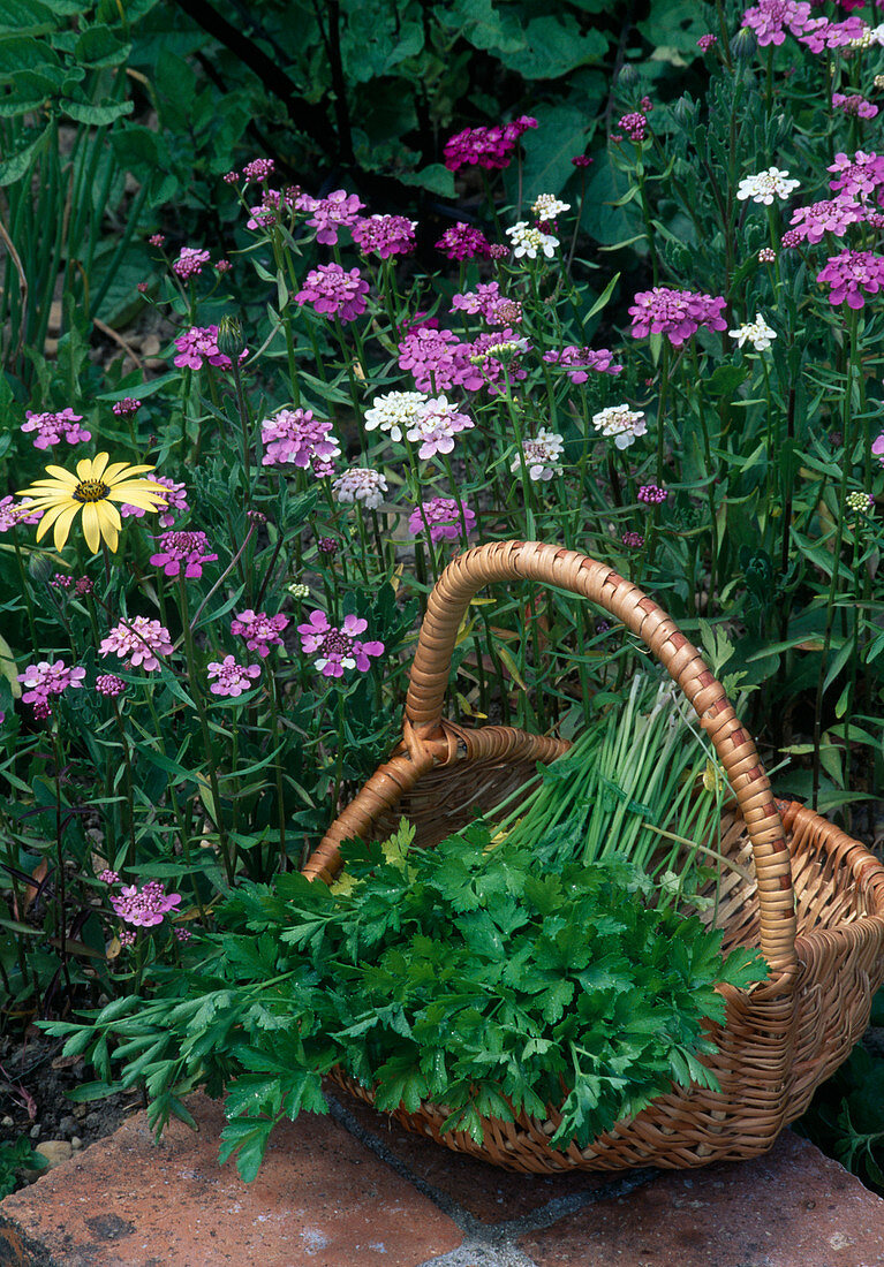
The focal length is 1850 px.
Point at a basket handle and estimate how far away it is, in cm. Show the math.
Location: (672, 662)
Edges: (459, 556), (794, 898)
Apparent span = sqrt((794 - 459)**2 + (898 - 556)**2) = 479 px
Actual span ~ 26.1 cm
Distance = focal length * actual span / apparent span = 1850 * 26.1 / 479 = 100.8 cm
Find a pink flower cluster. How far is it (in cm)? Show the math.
Location: (674, 313)
Edges: (629, 315), (720, 313)
Apparent span = sqrt((720 - 629)**2 + (315 - 313)**2) = 91 px
Actual span ~ 5.5 cm
Distance = focal length * actual span / apparent span = 1850 * 5.5 / 91 = 111.8 cm
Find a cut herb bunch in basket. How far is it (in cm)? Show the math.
Location: (474, 961)
Edges: (123, 1082), (696, 879)
Apparent span = sqrt((696 - 123)**2 + (1082 - 879)**2) = 608 px
Actual span ~ 32.4 cm
Distance = focal length * actual span / apparent span = 1850 * 32.4 / 608 = 98.6 cm
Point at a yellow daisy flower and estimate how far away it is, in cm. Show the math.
Location: (91, 498)
Edges: (29, 509), (163, 486)
Apparent span = sqrt((163 - 29)**2 + (509 - 486)**2) = 136 px
Actual span ~ 6.9 cm
Distance = focal length * actual span / apparent span = 1850 * 6.9 / 136 = 93.9 cm
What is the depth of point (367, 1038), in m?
0.983
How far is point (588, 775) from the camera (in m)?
1.153
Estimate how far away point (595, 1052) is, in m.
0.938
